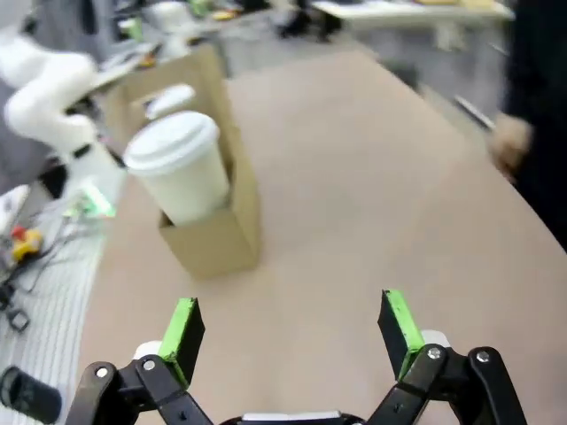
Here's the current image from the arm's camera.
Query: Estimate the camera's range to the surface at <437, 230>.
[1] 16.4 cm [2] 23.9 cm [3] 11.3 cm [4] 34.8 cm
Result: [4]
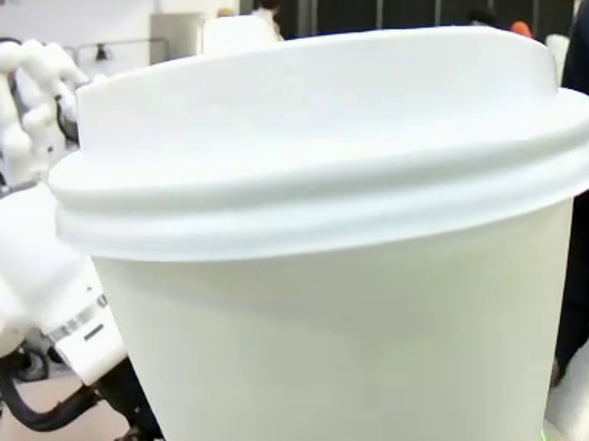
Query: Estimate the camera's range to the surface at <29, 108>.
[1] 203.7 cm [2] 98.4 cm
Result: [1]
